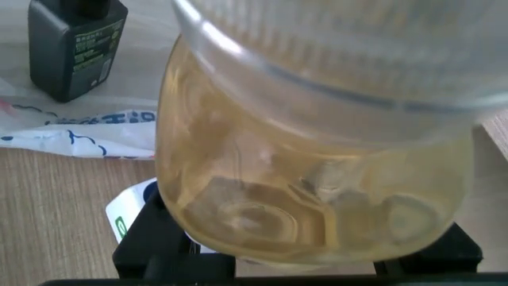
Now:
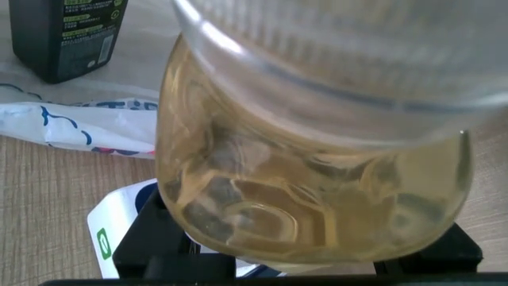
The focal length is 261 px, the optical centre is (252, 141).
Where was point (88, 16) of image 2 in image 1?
[92, 51]
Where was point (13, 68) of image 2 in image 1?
[32, 93]
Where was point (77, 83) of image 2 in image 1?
[83, 99]
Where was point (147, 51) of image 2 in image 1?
[139, 64]
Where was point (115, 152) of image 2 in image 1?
[122, 157]
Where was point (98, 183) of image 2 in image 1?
[110, 181]
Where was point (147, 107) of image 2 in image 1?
[143, 117]
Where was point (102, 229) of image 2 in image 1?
[119, 217]
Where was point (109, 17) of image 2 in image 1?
[108, 48]
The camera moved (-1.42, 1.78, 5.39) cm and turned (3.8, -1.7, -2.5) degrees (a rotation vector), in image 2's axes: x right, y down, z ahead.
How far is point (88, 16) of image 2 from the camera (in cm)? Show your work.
Match in image 1: (92, 51)
Lens distortion: small
Without the rotation = (92, 51) rotated by (-3.8, 1.7, 2.5) degrees = (109, 65)
Disparity in y = 65 - 16 = 49 px
Pixels from centre = 65 - 141 = -76 px
Depth = (focal length × move down - pixels from centre × move ahead) / disparity = (261 × 1.78 - (-76) × 5.39) / 49 = (464.58 - (-409.64)) / 49 = 874.22 / 49 = 17.8 cm
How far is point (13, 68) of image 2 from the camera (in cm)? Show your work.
Match in image 1: (32, 93)
Lens distortion: small
Without the rotation = (32, 93) rotated by (-3.8, 1.7, 2.5) degrees = (49, 103)
Disparity in x = 49 - 13 = 36 px
Pixels from centre = 49 - 252 = -203 px
Depth = (focal length × move right - pixels from centre × move ahead) / disparity = (261 × (-1.42) - (-203) × 5.39) / 36 = (-370.62 - (-1094.17)) / 36 = 723.55 / 36 = 20.1 cm
